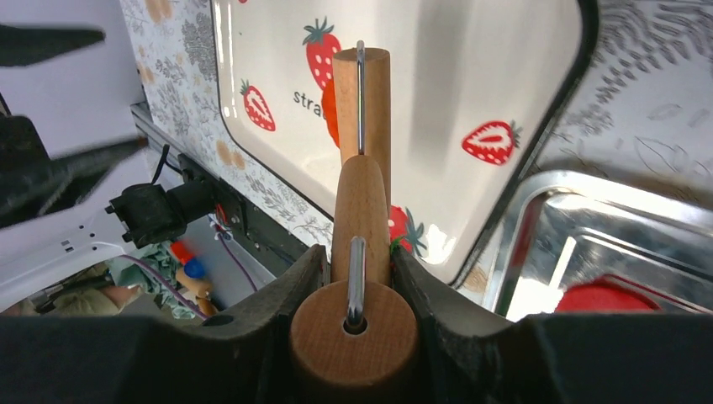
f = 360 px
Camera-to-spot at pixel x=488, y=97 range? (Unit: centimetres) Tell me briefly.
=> About 23.6 cm from the camera.
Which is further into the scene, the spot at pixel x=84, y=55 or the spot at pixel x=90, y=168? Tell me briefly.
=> The farther one is the spot at pixel x=84, y=55.
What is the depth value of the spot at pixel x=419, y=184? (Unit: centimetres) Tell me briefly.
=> It's about 30.4 cm away.
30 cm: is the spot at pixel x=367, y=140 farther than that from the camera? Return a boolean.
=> false
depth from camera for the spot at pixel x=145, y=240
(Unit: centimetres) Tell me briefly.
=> It's about 52.1 cm away.
